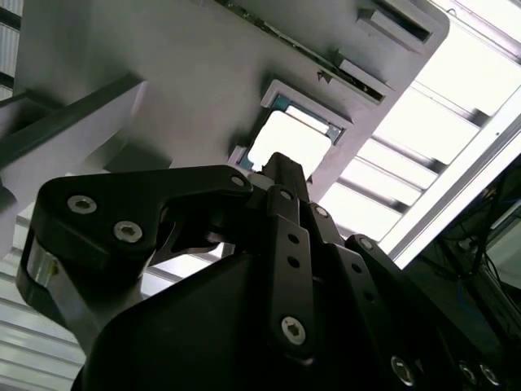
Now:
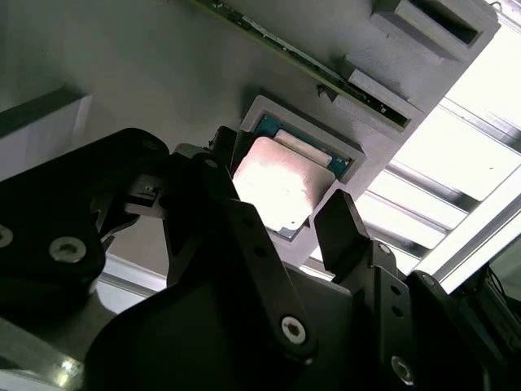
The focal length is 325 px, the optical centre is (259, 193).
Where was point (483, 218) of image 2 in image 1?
[451, 179]
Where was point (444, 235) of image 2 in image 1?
[420, 194]
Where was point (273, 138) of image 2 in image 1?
[285, 111]
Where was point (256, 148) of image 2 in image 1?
[272, 119]
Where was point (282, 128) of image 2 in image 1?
[291, 104]
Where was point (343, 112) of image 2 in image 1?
[336, 91]
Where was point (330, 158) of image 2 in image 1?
[327, 127]
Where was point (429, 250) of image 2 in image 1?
[409, 207]
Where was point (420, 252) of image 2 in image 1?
[402, 209]
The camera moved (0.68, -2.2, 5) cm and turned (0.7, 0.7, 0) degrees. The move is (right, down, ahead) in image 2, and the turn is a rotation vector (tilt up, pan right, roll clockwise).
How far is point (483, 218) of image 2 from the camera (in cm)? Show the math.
Match in image 1: (451, 179)
Lens distortion: small
Corrected for the turn = (451, 179) rotated by (-0.7, -0.7, 0) degrees = (446, 183)
Parallax in x = 446 − 483 = -37 px
Pixels from centre = 446 − 259 = 187 px
Depth = (focal length × move right − pixels from centre × move ahead) ÷ parallax = (325 × 0.68 − 187 × 5) ÷ (-37) = (221 − 935) ÷ (-37) = -714 ÷ (-37) = 19.3 cm
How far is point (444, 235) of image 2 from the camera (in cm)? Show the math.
Match in image 1: (420, 194)
Lens distortion: small
Corrected for the turn = (420, 194) rotated by (-0.7, -0.7, 0) degrees = (415, 198)
Parallax in y = 198 − 235 = -37 px
Pixels from centre = 198 − 193 = 5 px
Depth = (focal length × move down − pixels from centre × move ahead) ÷ parallax = (325 × (-2.2) − 5 × 5) ÷ (-37) = (-715 − 25) ÷ (-37) = -740 ÷ (-37) = 20.0 cm
